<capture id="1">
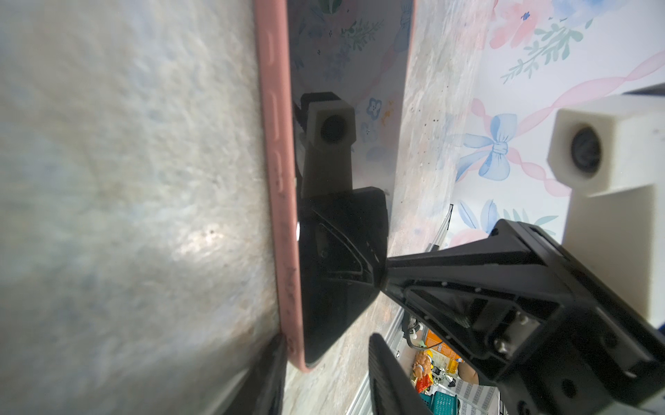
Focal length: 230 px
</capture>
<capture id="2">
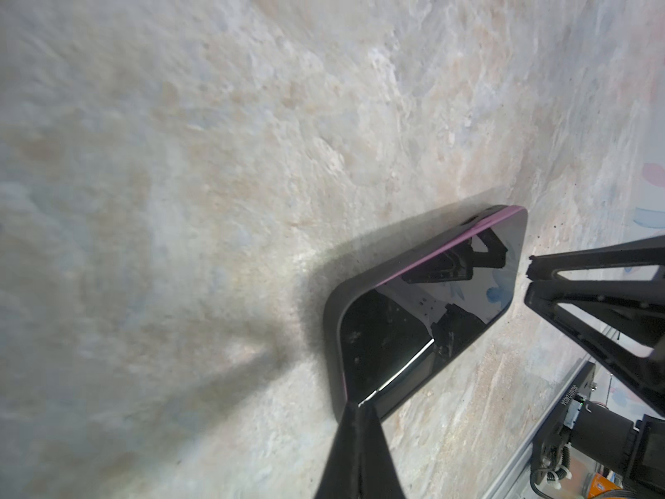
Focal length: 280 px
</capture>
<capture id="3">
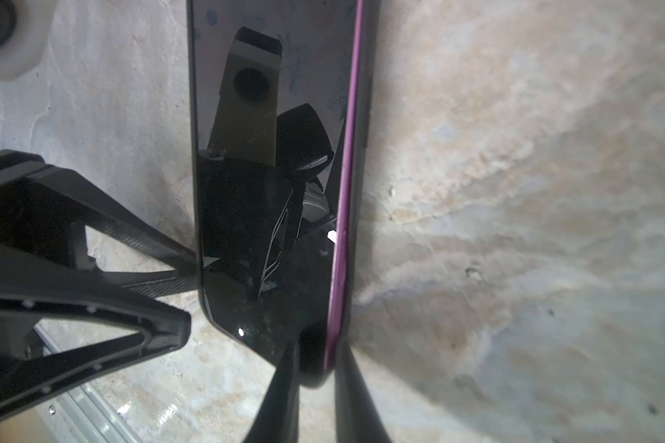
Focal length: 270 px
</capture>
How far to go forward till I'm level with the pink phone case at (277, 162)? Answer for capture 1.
The pink phone case at (277, 162) is 0.6cm ahead.

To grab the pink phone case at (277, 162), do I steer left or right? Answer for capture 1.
Going by the photo, left.

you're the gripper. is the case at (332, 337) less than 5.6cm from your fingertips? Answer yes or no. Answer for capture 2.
Yes.

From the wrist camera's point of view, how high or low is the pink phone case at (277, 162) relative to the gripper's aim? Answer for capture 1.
Just 6.9cm up.

